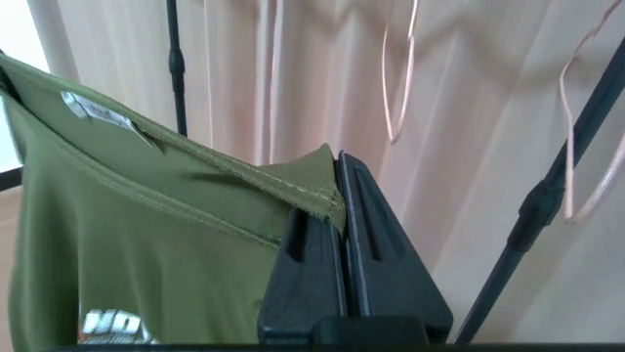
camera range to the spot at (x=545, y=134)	50.4 centimeters
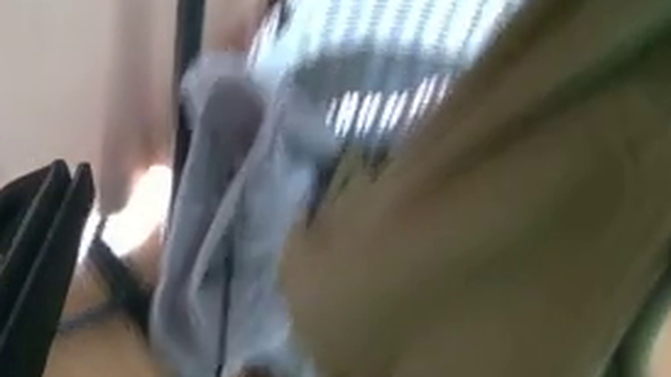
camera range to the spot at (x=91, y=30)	83.3 centimeters
